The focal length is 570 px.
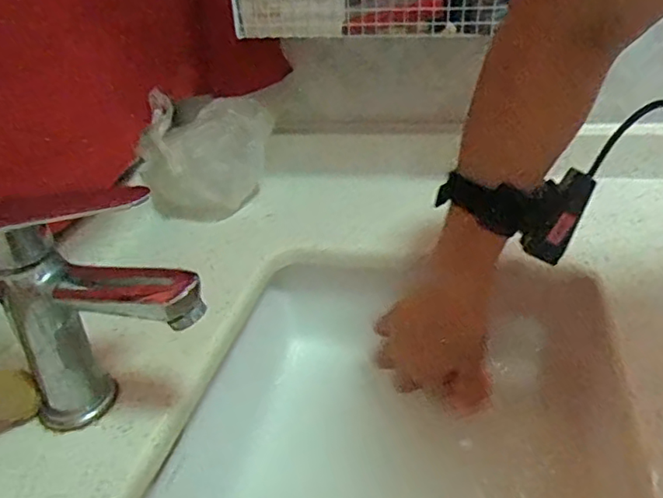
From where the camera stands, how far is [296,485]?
496mm

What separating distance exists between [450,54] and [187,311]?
0.473 metres

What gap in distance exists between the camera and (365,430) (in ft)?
1.795

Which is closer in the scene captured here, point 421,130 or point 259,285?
point 259,285

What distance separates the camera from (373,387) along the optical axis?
1.929ft

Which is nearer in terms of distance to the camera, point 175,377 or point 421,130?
point 175,377

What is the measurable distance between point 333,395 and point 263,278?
142 mm

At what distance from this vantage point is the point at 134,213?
64.1 centimetres

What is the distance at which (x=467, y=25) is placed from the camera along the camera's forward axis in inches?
20.11

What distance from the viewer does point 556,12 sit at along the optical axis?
343mm

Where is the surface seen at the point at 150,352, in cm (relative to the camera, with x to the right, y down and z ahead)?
(-14.3, 8.1, 44.9)

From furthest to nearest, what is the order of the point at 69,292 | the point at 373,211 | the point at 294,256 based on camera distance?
the point at 373,211 → the point at 294,256 → the point at 69,292

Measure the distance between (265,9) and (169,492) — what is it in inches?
17.05

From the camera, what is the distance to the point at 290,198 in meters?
0.658

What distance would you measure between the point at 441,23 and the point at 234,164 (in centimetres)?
24.9

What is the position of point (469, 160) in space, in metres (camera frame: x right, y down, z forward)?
(0.097, -0.062, 0.407)

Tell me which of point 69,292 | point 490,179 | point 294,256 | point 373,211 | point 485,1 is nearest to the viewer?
point 69,292

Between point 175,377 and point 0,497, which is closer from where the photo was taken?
point 0,497

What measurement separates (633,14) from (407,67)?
1.146 feet

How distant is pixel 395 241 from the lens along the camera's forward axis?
573 millimetres

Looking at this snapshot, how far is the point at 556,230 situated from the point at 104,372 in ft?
1.173

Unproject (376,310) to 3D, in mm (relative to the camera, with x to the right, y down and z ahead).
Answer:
(49, 67, 625)

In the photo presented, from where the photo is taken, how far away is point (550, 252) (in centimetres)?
43.5
